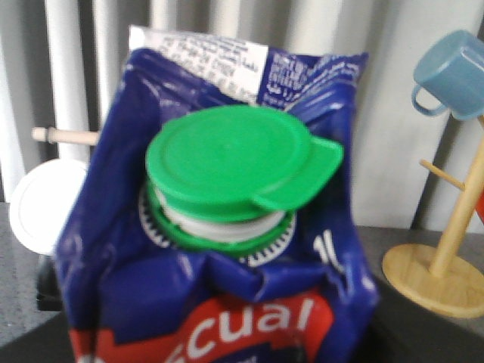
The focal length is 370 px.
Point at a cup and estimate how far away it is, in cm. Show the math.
Position in the image: (449, 71)
Endpoints: (447, 35), (447, 108)
Apparent size = 108 - 35 = 73 px
Real size ≈ 7.7 cm
Depth = focal length * real size / apparent size = 370 * 7.7 / 73 = 39.0 cm
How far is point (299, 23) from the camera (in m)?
0.45
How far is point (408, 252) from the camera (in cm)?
52.2
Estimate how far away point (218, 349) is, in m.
0.07
